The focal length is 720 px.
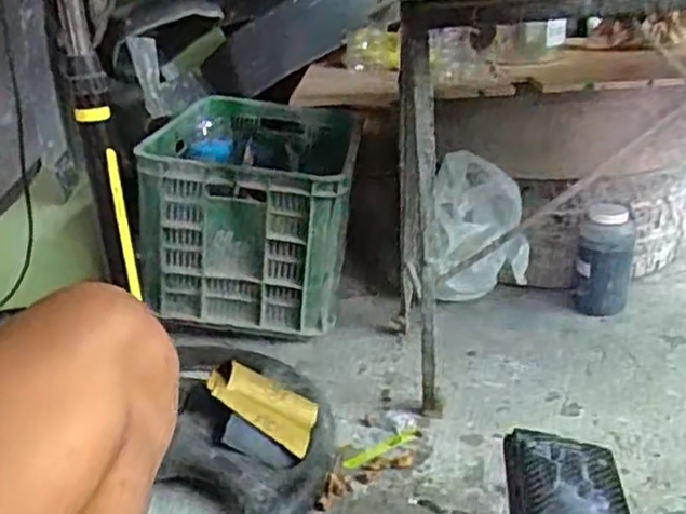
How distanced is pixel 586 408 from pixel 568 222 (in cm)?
40.6

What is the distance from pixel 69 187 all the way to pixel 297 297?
1.810 feet

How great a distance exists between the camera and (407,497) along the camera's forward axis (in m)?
0.91

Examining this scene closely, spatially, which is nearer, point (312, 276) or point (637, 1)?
point (637, 1)

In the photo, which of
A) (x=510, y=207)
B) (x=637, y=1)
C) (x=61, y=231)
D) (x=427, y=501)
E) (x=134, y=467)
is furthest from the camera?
(x=61, y=231)

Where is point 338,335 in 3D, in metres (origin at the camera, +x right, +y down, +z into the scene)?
(-0.008, 0.141, 1.293)

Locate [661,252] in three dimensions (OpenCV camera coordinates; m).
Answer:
(0.609, -0.009, 1.372)

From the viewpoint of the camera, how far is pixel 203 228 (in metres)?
1.25

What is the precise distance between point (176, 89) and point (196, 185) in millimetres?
676

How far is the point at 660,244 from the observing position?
136.3 centimetres

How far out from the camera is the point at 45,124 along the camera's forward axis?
1.44 m

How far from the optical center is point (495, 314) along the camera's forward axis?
4.413 ft

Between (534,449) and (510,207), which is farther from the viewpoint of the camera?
(510,207)

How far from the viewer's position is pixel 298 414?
38.93 inches

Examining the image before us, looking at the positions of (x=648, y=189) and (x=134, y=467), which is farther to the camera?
(x=648, y=189)

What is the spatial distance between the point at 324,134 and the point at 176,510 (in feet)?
3.22

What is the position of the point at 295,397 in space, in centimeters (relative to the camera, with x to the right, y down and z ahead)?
(-6.7, 20.0, 101.9)

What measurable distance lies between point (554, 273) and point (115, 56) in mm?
954

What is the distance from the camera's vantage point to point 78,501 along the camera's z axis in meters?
0.41

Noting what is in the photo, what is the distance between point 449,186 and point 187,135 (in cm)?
52.3

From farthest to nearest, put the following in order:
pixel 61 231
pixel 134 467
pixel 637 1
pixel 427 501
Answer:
pixel 61 231
pixel 427 501
pixel 637 1
pixel 134 467

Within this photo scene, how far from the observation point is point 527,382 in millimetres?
1120

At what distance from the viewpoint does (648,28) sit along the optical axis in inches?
51.29
